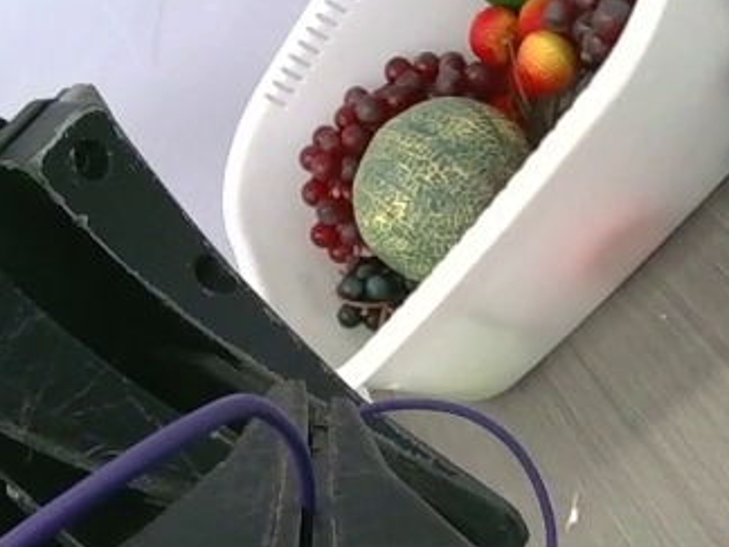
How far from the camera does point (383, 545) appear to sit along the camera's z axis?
8.2cm

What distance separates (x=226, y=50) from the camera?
68.6cm

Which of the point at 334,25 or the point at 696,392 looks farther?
the point at 334,25

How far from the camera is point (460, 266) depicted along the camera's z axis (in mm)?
431

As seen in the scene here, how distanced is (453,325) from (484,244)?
0.243 feet

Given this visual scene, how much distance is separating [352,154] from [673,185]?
233 millimetres

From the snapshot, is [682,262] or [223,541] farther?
[682,262]

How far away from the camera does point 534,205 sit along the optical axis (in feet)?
1.38

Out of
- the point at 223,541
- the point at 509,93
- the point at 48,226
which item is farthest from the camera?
the point at 509,93

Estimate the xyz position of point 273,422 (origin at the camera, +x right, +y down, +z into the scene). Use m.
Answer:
(-0.013, 0.021, 0.121)

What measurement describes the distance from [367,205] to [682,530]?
258 millimetres

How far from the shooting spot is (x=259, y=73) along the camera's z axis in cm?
70.8

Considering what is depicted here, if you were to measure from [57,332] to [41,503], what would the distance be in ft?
0.12

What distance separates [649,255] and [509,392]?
0.13 meters

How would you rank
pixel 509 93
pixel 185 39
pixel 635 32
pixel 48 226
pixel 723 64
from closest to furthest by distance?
pixel 48 226
pixel 635 32
pixel 723 64
pixel 509 93
pixel 185 39

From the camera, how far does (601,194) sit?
448 mm

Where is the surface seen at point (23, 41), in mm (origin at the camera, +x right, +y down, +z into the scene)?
(-247, -167, 630)

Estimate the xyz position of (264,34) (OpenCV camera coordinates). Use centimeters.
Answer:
(-7.8, -18.5, 68.8)

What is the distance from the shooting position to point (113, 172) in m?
0.17

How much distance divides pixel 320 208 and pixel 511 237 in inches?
8.70

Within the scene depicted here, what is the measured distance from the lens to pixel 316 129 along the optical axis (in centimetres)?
65.8

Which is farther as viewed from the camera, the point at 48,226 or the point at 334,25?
the point at 334,25

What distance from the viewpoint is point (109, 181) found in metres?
0.17
